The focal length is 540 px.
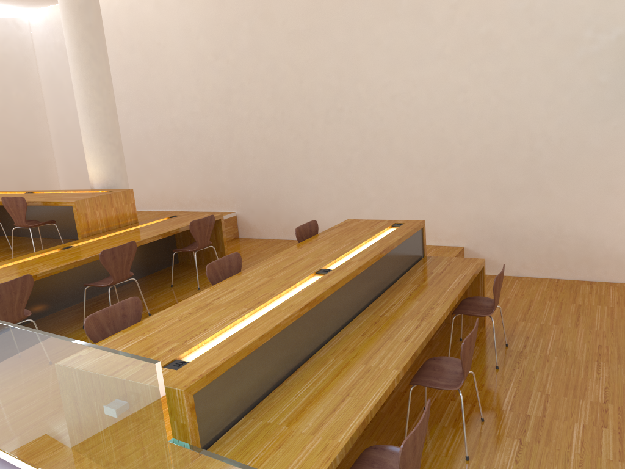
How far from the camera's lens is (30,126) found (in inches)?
345

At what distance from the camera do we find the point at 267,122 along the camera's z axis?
7008 millimetres

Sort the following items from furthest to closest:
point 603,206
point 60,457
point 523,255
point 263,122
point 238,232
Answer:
point 238,232, point 263,122, point 523,255, point 603,206, point 60,457

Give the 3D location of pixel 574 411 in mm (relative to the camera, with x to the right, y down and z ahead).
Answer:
(1619, 1091, 3343)

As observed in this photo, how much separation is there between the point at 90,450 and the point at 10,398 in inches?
24.8

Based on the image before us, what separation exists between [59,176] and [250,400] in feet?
26.2

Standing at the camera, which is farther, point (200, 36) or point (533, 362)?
point (200, 36)

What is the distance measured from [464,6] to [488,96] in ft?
3.13

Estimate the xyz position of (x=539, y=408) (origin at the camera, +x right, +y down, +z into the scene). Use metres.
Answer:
(1.43, 1.09, 3.40)

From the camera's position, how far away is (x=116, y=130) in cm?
627

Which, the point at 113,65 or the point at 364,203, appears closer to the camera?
the point at 364,203

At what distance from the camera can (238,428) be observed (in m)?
2.38

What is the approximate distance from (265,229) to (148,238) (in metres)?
2.46

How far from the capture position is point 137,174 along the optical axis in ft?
27.3

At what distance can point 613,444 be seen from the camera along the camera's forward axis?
3.00 m

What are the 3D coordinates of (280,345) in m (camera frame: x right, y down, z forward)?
(-0.16, 0.56, 2.76)

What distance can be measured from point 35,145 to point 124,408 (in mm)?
7967

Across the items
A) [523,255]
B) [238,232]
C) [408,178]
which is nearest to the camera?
[523,255]

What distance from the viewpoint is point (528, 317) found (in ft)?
15.8

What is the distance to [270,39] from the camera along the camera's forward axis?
6.72 meters

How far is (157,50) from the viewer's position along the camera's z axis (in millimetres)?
7594

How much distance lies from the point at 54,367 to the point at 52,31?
7755mm

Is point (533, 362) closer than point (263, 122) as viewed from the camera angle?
Yes
